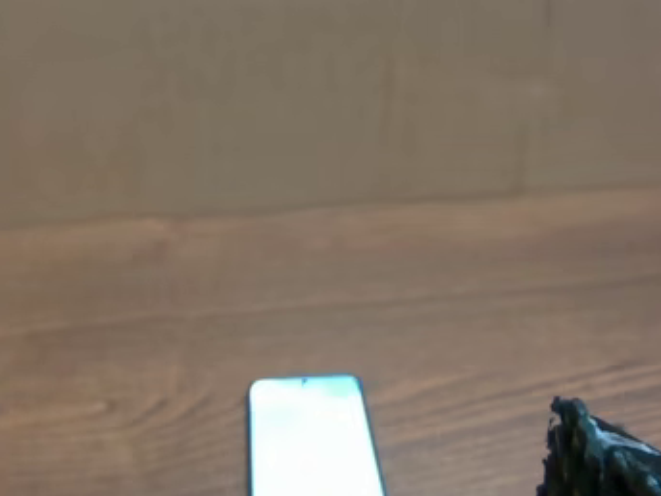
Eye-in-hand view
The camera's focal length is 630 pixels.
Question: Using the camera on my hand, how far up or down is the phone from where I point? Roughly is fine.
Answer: Down: 216 mm.

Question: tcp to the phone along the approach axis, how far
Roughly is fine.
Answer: 190 mm.

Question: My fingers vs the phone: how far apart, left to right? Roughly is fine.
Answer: Right: 32 mm.

